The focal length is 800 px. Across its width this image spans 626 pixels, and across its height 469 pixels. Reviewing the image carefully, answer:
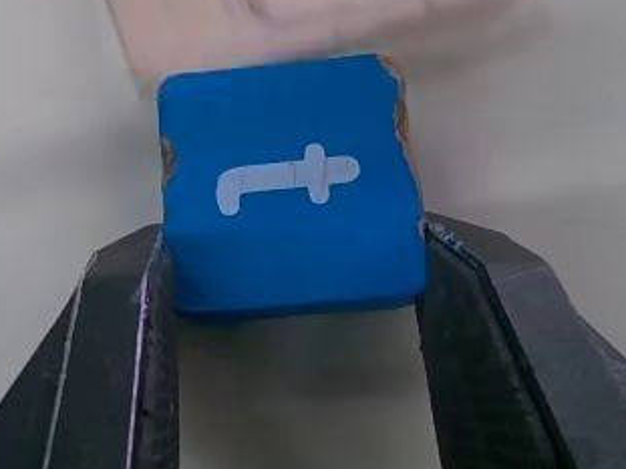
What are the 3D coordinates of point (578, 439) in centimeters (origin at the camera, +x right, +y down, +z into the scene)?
(2.0, 1.6, 6.4)

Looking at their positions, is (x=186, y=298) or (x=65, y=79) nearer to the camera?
(x=186, y=298)

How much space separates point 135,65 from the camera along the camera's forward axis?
0.370ft

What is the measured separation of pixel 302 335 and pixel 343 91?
3.3 centimetres

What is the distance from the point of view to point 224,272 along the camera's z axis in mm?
93

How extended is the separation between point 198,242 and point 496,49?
0.057 meters

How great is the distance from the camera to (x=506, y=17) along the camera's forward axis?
0.122 meters

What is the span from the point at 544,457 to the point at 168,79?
0.221 feet

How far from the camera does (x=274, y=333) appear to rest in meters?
0.107

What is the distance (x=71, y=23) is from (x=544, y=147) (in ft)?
0.236

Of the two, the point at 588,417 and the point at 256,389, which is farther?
the point at 256,389

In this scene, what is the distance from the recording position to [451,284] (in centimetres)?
8.5

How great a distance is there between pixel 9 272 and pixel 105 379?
0.045 m

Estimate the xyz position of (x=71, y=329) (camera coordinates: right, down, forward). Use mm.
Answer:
(-22, 9, 71)

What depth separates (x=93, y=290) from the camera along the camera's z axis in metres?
0.075

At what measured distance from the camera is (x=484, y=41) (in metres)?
0.121

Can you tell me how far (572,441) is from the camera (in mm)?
64

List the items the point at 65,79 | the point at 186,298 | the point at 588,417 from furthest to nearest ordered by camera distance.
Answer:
the point at 65,79, the point at 186,298, the point at 588,417

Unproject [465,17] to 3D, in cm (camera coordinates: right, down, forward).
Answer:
(2.3, -3.3, 12.0)

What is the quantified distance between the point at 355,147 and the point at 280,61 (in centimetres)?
2.4

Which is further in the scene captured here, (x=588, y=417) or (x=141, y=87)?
(x=141, y=87)

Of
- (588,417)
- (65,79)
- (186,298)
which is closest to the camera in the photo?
(588,417)

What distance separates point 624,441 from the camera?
6.5 centimetres
